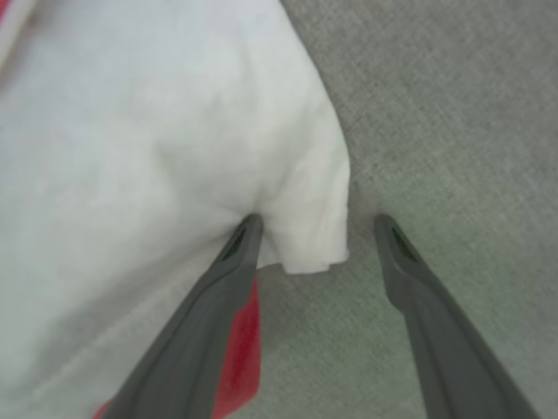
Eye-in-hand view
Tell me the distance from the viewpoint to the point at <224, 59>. 8.1 cm
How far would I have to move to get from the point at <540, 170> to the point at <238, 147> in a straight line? 10.6 cm
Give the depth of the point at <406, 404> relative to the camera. 12.3 cm
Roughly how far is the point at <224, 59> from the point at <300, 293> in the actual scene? 8.1 cm
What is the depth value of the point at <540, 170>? 8.9 cm
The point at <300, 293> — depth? 10.6 cm
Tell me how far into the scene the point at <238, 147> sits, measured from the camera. 8.9 cm
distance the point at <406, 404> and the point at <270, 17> 16.4 cm
